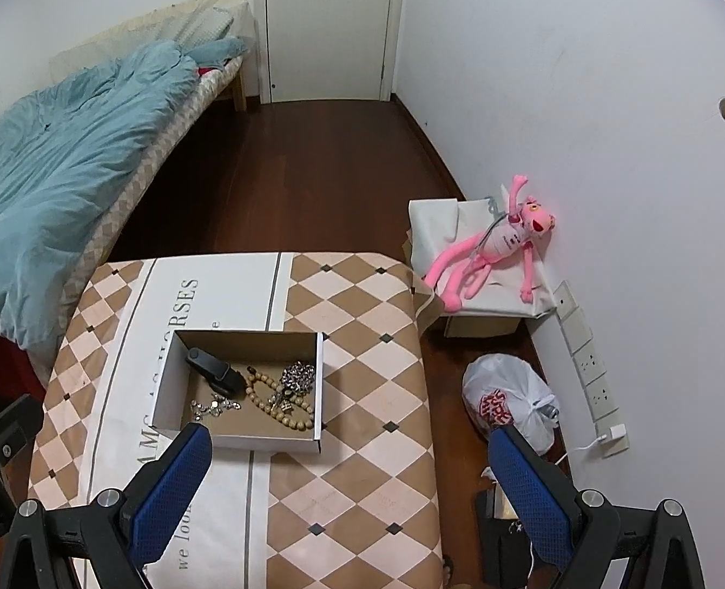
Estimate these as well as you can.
In this image, the spot at [542, 134] is behind the spot at [264, 451] by roughly 41.5 cm.
Along the camera's viewing axis, the spot at [374, 54] is 188.5 cm out.
From the viewpoint of this photo, the spot at [236, 491] is 30.1 cm away.
Of the spot at [394, 160] and the spot at [475, 496], the shallower in depth is the spot at [475, 496].
